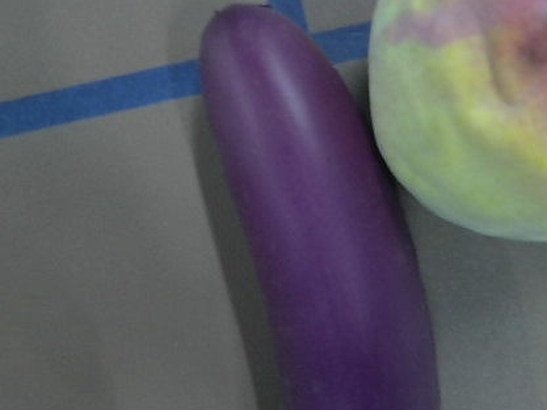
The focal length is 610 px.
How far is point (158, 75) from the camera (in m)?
0.177
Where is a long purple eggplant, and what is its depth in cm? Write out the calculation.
Position in the image: (311, 187)
Endpoints: (256, 266), (407, 230)
Size in the image = sqrt((407 - 256)**2 + (266 - 230)**2) = 155 px
Real size ~ 3.8 cm
Distance from the camera = focal length * real size / size in the image = 610 * 3.8 / 155 = 15.0 cm
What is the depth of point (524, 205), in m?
0.121
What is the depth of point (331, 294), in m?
0.142
